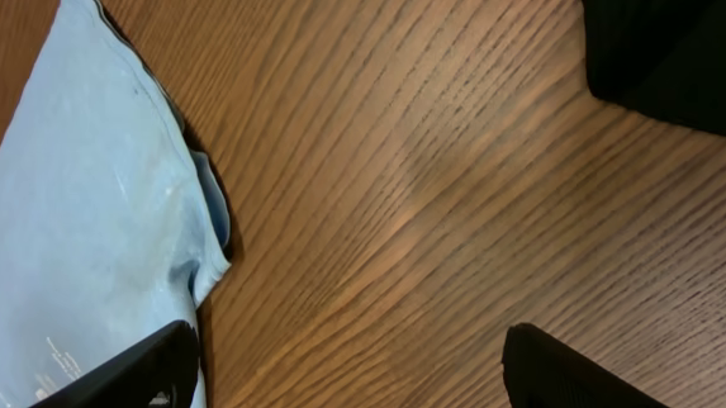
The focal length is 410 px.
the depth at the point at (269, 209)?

Estimated at 9.8 inches.

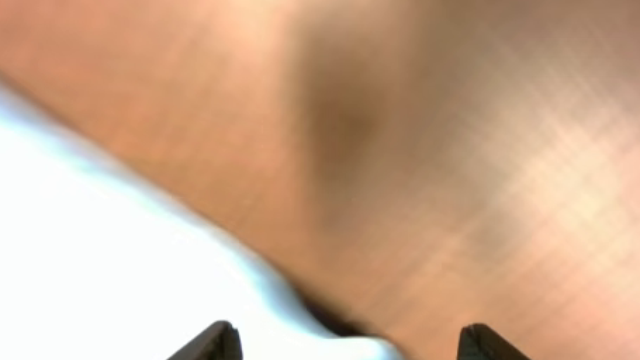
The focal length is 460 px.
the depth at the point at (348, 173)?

Estimated at 5.4 inches.

